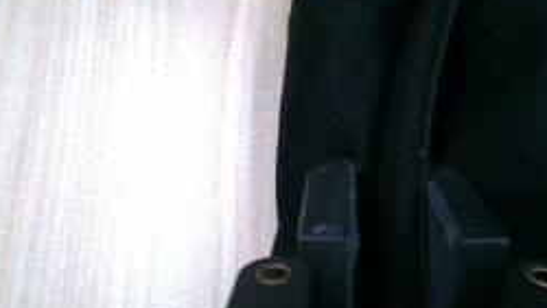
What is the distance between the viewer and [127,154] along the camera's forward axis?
14.7cm

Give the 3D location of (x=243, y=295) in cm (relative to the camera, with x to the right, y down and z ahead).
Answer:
(-0.4, 1.9, 6.4)

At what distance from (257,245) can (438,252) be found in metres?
0.071

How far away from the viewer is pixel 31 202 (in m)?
0.145

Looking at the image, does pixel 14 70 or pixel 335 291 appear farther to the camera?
pixel 14 70

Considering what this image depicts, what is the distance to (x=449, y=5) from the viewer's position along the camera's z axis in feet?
0.276

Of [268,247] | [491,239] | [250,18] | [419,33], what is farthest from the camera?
[250,18]

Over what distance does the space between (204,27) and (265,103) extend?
3.3 cm

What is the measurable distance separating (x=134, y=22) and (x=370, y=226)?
0.110m

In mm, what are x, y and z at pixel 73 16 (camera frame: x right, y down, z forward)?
(-63, -44, 161)

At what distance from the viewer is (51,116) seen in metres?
0.152

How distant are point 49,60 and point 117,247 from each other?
6.3 cm

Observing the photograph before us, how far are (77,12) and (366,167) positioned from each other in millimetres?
117

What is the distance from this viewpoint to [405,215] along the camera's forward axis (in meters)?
0.080

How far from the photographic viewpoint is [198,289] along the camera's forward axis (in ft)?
0.442

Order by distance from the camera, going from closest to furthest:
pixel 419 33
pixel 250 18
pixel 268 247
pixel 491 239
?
pixel 491 239 < pixel 419 33 < pixel 268 247 < pixel 250 18

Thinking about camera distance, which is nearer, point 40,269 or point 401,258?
point 401,258

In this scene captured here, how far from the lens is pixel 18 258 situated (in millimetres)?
141

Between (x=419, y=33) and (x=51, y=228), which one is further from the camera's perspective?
(x=51, y=228)

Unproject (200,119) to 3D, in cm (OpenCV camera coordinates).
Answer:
(-2.1, -1.1, 14.8)

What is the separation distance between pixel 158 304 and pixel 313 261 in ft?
0.256

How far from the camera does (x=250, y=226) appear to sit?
138 millimetres

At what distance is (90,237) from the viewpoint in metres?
0.141
